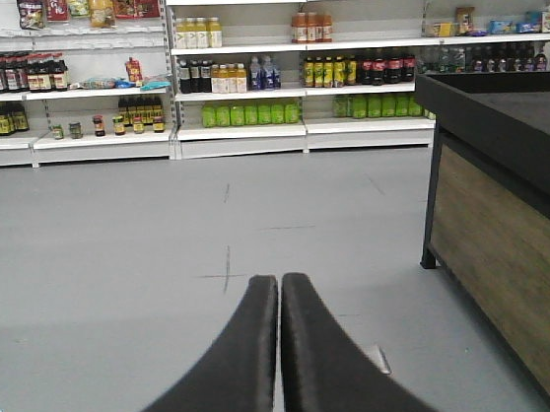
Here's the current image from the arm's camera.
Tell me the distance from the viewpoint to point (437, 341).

1.56 meters.

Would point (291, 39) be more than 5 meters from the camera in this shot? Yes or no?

No.

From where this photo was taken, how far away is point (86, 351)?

1.57 meters.

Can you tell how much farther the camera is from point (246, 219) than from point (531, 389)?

1.08 meters.

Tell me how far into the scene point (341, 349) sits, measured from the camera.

0.09 meters.

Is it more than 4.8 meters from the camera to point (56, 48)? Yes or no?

No.

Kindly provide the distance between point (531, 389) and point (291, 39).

2.73 meters.

